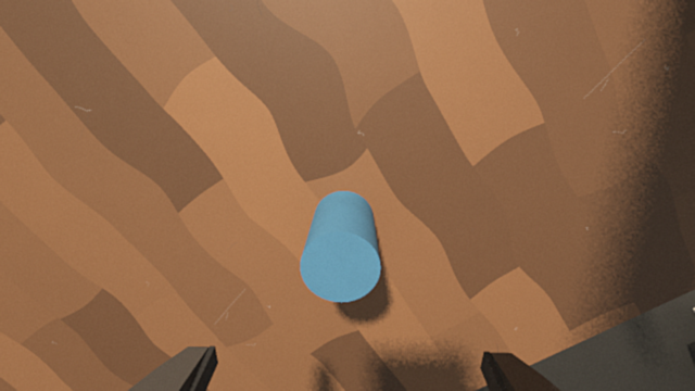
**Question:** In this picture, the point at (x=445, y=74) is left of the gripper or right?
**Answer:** Right.

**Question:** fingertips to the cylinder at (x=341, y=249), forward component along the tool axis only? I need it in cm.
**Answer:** 5.6 cm in the pointing direction.

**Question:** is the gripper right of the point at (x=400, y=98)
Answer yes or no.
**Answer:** No.

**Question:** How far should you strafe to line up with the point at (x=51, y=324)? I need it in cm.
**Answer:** It's 21.8 cm to the left.

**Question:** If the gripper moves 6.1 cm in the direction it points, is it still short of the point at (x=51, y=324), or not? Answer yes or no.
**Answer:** Yes.

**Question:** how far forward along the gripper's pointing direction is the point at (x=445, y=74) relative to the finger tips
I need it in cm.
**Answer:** That'd be 11.8 cm.

